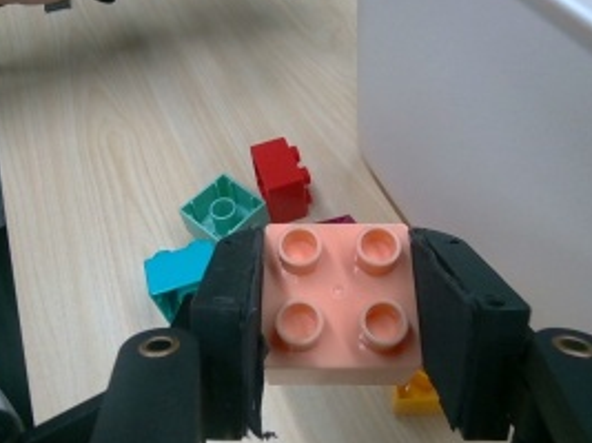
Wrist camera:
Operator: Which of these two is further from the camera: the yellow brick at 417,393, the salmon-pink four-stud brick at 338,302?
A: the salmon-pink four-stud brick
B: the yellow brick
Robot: B
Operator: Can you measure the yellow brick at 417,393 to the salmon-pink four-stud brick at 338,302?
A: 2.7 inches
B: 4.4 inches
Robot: B
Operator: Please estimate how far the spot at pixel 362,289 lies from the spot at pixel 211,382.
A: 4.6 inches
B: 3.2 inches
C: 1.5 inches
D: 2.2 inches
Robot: C
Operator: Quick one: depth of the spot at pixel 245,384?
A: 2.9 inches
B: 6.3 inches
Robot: A
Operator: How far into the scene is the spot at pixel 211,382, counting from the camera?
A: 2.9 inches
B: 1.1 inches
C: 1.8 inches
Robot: A
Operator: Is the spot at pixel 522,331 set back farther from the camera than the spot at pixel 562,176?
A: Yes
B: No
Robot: B
